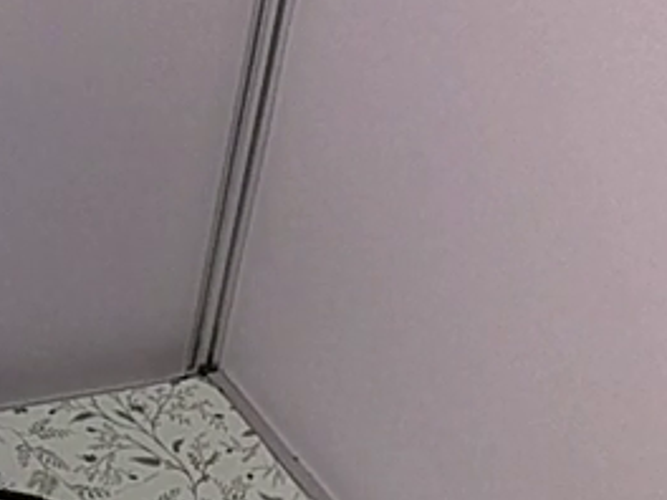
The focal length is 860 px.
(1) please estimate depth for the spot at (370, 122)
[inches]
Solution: Roughly 32.1 inches.
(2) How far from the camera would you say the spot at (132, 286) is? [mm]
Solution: Depth: 982 millimeters.
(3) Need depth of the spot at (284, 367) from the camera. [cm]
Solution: Estimated at 95.5 centimeters.
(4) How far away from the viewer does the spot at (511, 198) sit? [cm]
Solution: Somewhere near 68.7 centimeters.
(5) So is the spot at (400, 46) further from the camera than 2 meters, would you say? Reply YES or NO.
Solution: NO
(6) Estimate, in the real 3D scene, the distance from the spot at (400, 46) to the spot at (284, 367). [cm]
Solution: They're about 38.3 centimeters apart.
